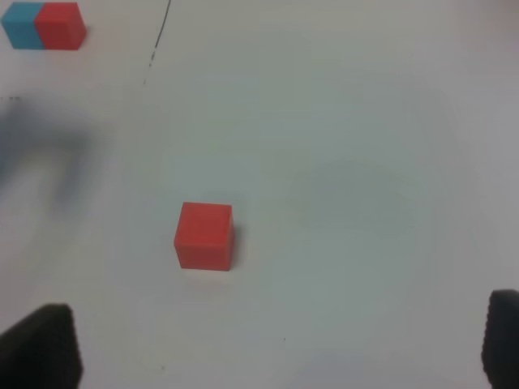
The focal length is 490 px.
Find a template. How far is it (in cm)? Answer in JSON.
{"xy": [45, 25], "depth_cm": 50.9}
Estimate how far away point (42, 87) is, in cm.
49.3
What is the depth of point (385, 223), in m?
0.390
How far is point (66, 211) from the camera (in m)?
0.395
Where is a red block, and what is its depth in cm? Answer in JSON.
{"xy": [204, 236], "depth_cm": 33.5}
